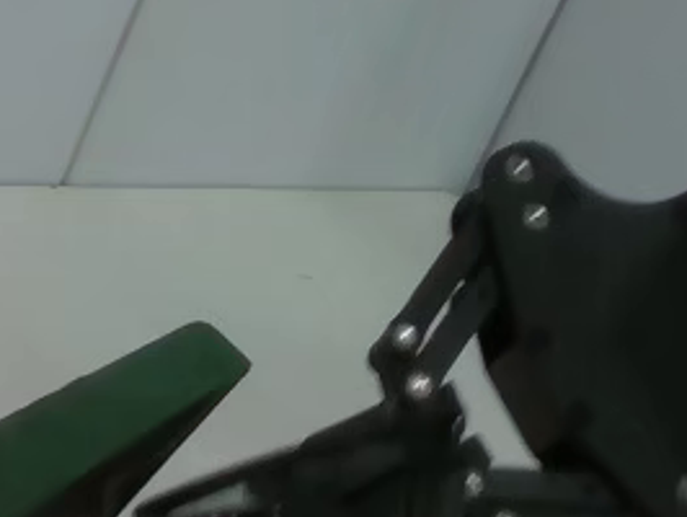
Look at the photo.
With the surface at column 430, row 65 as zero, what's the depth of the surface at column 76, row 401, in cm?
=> -56.1 centimetres
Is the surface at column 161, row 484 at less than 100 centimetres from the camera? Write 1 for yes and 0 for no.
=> 1
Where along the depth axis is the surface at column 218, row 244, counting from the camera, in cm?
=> 65.8 centimetres
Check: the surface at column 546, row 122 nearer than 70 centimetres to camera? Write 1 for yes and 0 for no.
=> 0
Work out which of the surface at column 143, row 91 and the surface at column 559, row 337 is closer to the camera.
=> the surface at column 559, row 337
